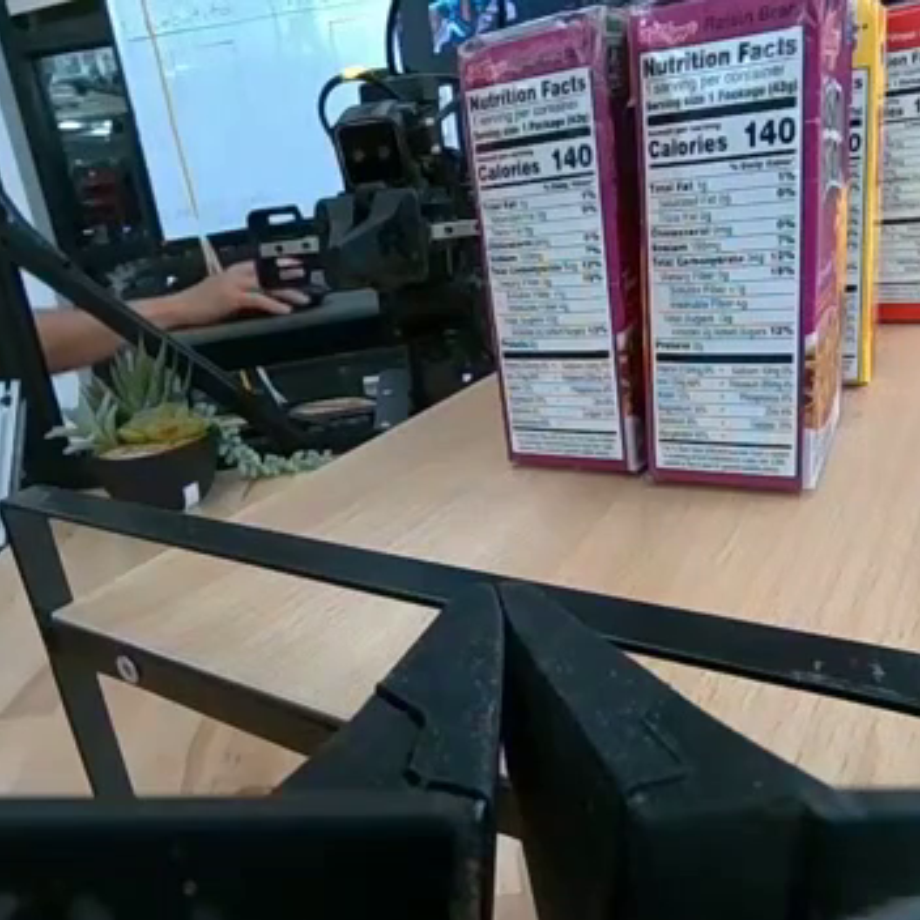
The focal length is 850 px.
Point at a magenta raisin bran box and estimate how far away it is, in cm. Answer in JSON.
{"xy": [544, 69], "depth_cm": 21.3}
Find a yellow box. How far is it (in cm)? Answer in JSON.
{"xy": [863, 369], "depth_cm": 28.7}
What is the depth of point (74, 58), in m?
3.112
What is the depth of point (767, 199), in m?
0.195
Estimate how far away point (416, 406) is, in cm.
76.2
